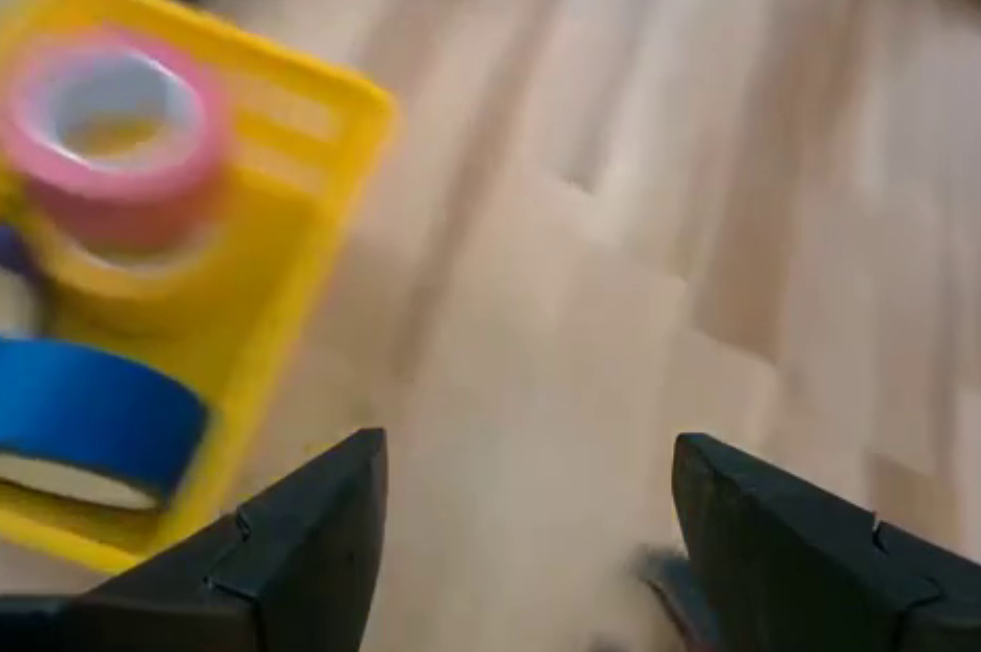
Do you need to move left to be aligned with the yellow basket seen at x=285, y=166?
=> yep
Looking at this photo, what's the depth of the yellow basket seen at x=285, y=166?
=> I'd say 231 millimeters.
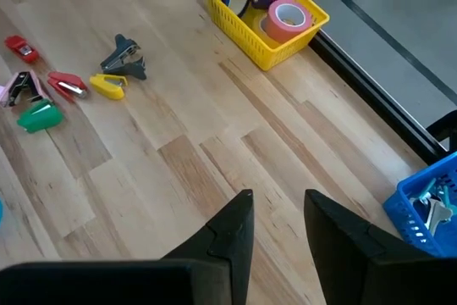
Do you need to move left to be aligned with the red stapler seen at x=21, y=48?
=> yep
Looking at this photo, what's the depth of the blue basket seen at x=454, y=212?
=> I'd say 312 millimeters.
